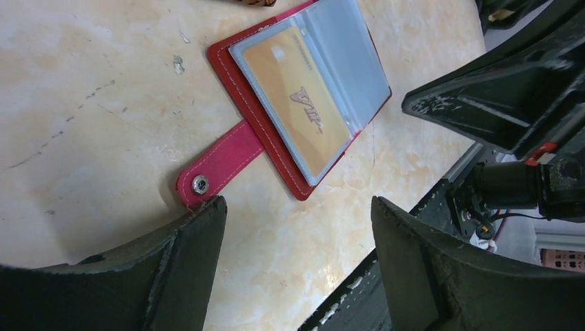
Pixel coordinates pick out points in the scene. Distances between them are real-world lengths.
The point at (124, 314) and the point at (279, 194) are 122 mm apart.
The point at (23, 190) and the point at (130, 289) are 73 mm apart.
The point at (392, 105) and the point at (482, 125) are 93 mm apart.
